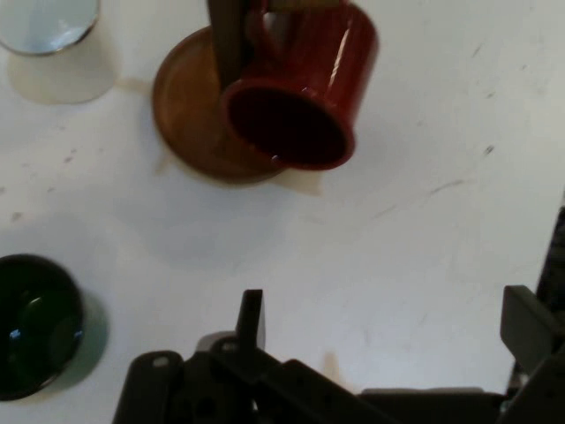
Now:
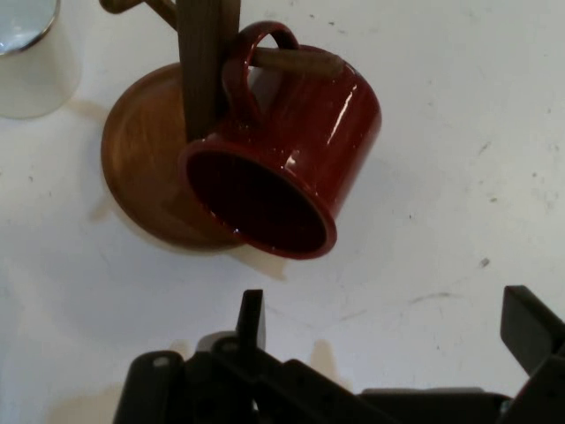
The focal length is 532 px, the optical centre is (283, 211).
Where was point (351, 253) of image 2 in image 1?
[374, 163]
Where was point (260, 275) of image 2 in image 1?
[299, 195]
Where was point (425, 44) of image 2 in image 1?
out of view
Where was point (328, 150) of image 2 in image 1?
[339, 70]
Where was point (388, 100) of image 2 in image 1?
[385, 27]
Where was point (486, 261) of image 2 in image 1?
[491, 147]
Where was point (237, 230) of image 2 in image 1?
[274, 156]
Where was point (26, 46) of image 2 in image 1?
[78, 40]
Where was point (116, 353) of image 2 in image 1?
[200, 272]
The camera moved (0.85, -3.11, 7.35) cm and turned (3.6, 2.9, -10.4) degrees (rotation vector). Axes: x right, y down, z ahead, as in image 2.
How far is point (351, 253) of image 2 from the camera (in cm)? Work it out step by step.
Match in image 1: (374, 163)
Lens distortion: small
Without the rotation = (374, 163) rotated by (-3.6, -2.9, 10.4) degrees = (350, 211)
Disparity in y = 211 - 253 = -42 px
Pixels from centre = 211 - 211 = 0 px
Depth = (focal length × move down - pixels from centre × move ahead) / disparity = (532 × (-3.11) - 0 × 7.35) / (-42) = (-1654.52 - 0) / (-42) = -1654.52 / (-42) = 39.4 cm
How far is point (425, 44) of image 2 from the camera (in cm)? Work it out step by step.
Match in image 1: out of view, so can't triangulate
Depth by eye ≈ 46.5 cm
